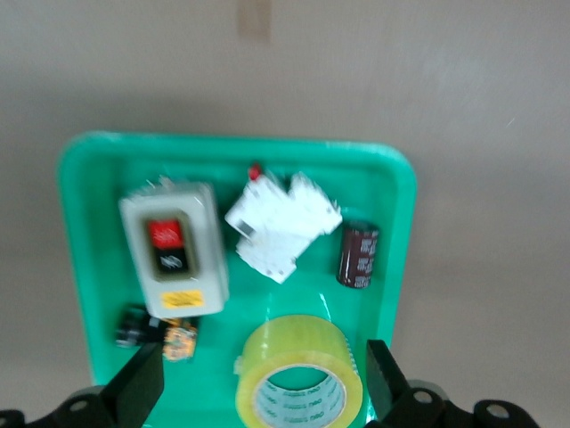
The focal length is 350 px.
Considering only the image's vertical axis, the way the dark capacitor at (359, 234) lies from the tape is up.
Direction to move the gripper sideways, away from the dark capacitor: left.
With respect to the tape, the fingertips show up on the left side of the frame.
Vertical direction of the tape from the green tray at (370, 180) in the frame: down
